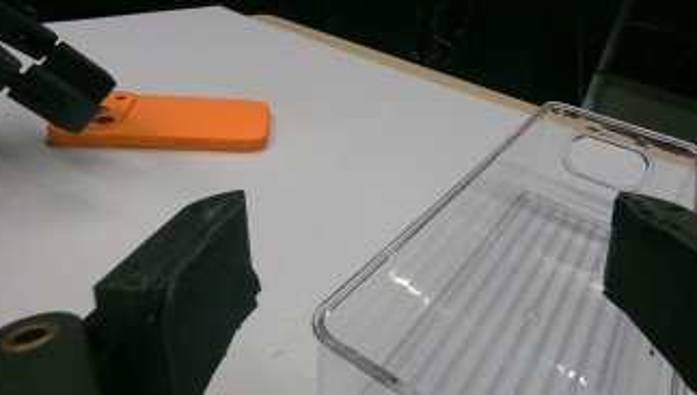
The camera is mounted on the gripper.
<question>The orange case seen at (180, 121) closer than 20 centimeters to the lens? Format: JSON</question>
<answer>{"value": false}</answer>
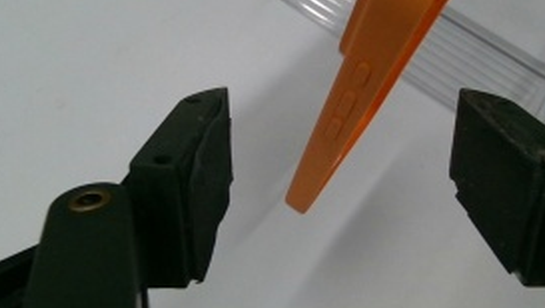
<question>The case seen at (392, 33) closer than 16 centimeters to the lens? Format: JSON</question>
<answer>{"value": true}</answer>
